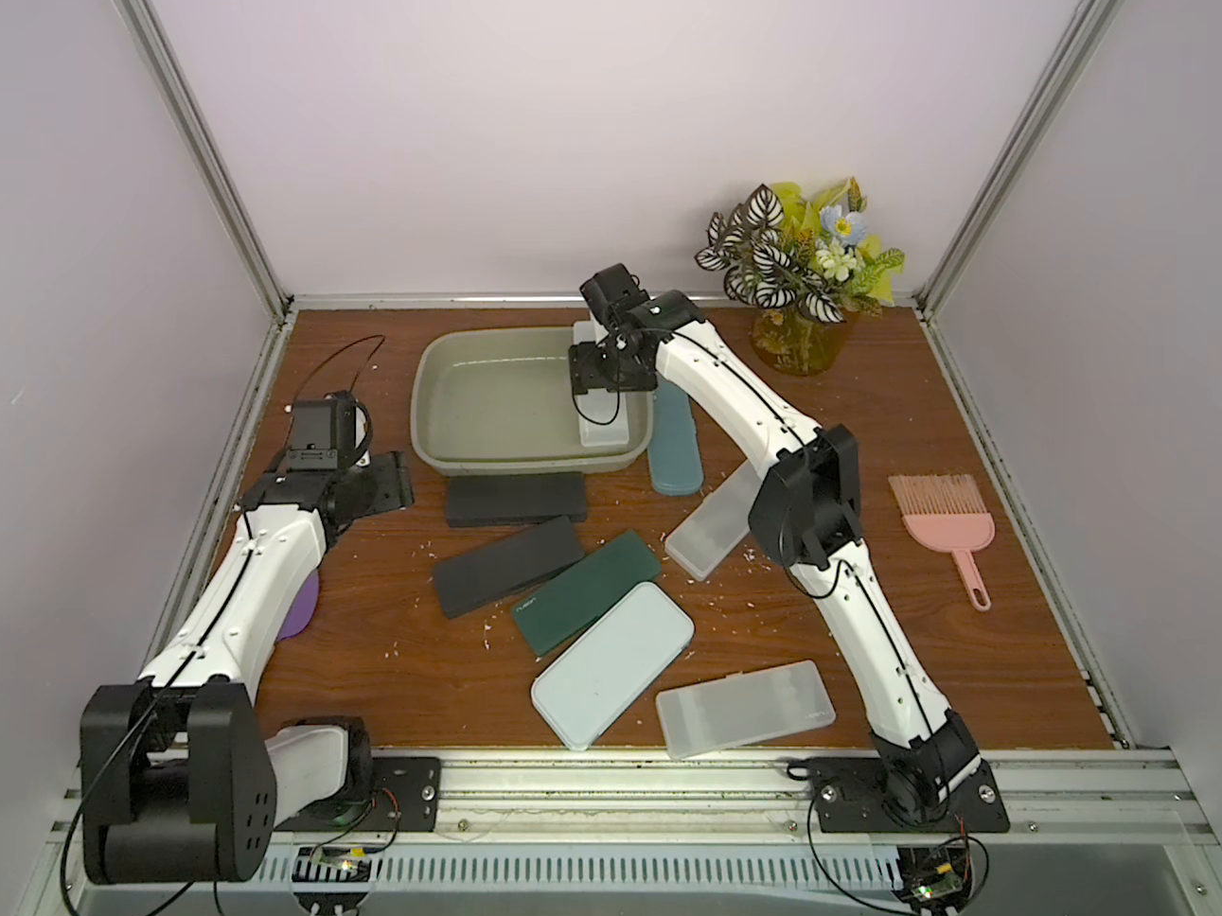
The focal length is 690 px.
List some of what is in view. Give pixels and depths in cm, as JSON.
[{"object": "dark grey flat pencil case", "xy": [506, 499], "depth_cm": 98.7}, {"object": "flower plant in glass vase", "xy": [807, 274], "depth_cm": 92.1}, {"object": "dark green pencil case", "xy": [585, 590], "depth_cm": 88.4}, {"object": "pink comb brush", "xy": [941, 513], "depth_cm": 96.3}, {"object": "translucent white pencil case front", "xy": [755, 704], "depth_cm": 79.9}]
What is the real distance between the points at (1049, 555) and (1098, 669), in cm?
15.2
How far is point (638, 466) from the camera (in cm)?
101.2
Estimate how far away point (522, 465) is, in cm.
96.1
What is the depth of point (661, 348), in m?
0.726
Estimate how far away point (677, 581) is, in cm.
90.3
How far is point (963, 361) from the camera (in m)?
1.199
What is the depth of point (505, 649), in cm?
85.7
